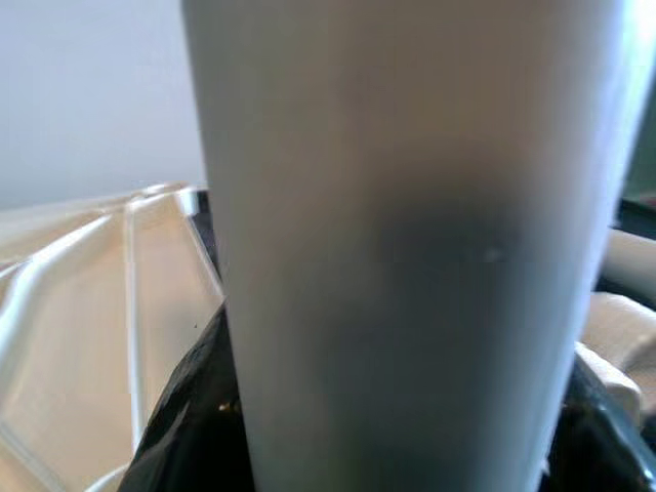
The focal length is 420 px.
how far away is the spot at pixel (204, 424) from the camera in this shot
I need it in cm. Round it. 6 cm
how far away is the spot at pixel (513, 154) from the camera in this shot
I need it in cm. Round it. 5 cm
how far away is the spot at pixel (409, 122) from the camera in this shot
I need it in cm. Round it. 5 cm
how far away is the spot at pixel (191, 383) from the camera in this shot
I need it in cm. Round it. 6 cm
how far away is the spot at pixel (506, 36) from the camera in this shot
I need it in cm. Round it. 4 cm
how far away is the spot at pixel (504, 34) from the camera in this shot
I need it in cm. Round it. 4 cm
